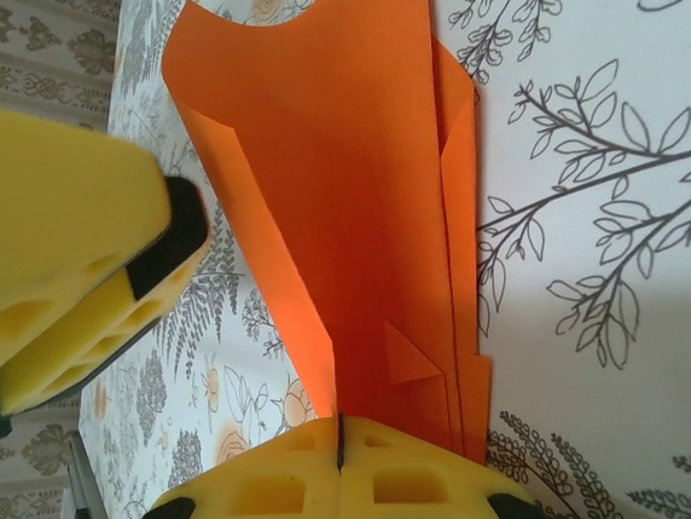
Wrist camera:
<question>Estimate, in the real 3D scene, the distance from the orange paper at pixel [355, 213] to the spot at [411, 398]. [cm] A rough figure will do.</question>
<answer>4 centimeters</answer>
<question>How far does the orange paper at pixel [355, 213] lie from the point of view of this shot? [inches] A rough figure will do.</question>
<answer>4 inches</answer>
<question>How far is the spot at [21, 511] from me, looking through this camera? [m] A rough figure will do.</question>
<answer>0.61 meters</answer>
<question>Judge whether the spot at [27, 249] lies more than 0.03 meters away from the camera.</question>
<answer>yep</answer>
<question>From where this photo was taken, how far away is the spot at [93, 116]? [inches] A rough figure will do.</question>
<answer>27 inches</answer>
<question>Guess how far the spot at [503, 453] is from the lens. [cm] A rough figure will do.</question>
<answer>8 centimeters</answer>
